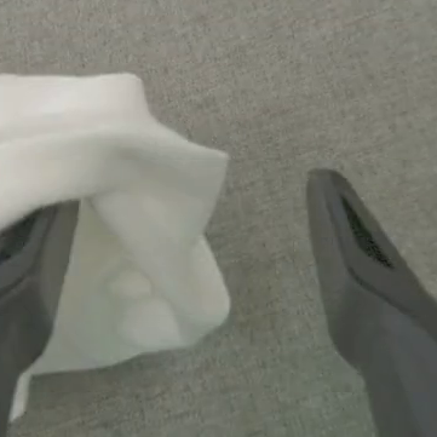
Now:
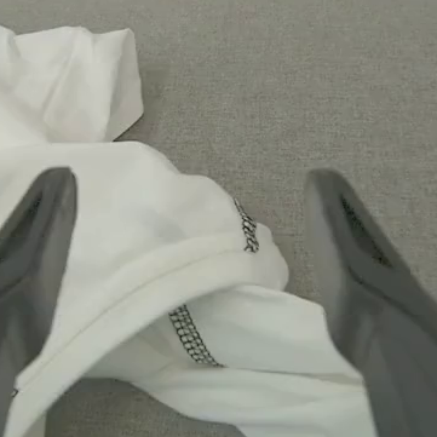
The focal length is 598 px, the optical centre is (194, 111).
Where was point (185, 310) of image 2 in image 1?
out of view
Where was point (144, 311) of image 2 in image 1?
out of view
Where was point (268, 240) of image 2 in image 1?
out of view
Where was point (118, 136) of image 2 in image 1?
out of view
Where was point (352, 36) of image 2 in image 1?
out of view
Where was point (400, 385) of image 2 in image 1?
on the gripper
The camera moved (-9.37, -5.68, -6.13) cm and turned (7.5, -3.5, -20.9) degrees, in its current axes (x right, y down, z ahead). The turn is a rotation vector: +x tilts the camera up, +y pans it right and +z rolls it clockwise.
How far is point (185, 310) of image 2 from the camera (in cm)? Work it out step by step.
Match in image 1: out of view, so can't triangulate
Estimated depth ≈ 22.0 cm
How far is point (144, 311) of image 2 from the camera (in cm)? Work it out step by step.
Match in image 1: out of view, so can't triangulate
Estimated depth ≈ 20.1 cm
